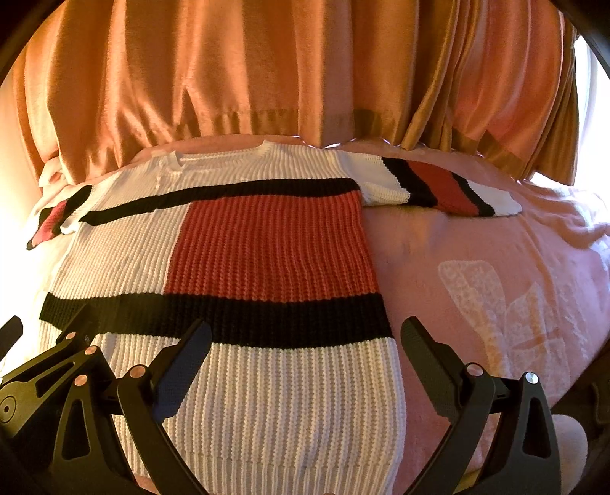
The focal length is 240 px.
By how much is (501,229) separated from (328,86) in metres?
0.429

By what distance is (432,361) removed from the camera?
0.075 m

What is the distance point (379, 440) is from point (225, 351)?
0.139 m

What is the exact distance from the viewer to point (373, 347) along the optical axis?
0.179m

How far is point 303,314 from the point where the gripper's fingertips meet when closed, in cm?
7.2

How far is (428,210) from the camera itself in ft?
1.129

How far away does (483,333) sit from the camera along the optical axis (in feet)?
0.696

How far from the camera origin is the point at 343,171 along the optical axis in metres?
0.376

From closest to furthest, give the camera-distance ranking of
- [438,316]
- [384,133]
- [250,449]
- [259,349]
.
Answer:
1. [250,449]
2. [259,349]
3. [438,316]
4. [384,133]

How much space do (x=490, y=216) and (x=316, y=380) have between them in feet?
1.440

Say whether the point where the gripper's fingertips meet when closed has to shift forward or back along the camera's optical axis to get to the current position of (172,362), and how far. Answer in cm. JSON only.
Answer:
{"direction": "back", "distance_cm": 5.8}

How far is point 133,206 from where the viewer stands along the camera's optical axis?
0.996ft

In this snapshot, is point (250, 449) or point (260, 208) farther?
point (260, 208)

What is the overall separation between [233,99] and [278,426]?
0.540m

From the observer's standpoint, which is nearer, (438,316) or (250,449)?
(250,449)

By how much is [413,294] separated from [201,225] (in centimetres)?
26.9

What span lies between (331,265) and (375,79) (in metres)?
0.434

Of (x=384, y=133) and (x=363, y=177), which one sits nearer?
(x=363, y=177)

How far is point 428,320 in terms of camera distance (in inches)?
8.93

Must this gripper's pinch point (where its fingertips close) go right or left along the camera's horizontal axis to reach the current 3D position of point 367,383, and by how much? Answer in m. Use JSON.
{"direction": "right", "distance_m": 0.046}

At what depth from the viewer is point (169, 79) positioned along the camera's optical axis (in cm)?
31.7

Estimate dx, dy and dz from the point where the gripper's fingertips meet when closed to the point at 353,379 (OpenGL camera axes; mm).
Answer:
(36, -58, -32)

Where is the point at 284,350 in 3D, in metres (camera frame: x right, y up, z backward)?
(-0.018, -0.075, -0.177)

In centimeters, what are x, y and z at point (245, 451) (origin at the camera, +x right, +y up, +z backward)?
(-4.3, -13.7, -11.8)

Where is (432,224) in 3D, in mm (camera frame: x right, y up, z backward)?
(196, 50, -324)

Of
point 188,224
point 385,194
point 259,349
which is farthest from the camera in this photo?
point 385,194

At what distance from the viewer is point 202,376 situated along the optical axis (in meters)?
0.154
